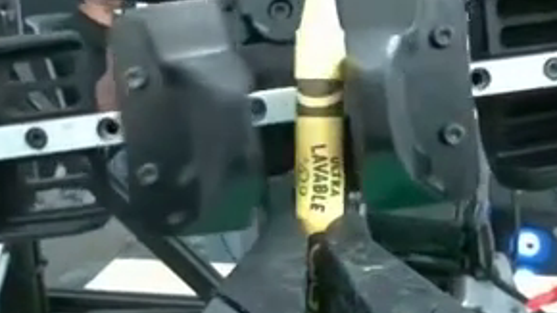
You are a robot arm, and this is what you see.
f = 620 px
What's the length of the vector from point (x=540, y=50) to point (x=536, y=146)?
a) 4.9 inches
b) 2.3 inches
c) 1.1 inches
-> c)
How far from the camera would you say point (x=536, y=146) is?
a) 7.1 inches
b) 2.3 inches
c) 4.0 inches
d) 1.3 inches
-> a)
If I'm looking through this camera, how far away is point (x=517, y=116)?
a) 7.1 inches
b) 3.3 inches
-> a)
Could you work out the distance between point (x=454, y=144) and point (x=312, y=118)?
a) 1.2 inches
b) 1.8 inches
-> b)
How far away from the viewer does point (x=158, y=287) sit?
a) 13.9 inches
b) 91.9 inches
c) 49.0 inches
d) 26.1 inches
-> d)
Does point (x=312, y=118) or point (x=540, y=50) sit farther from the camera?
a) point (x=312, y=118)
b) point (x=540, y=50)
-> b)
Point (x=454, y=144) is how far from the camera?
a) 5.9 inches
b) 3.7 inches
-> a)
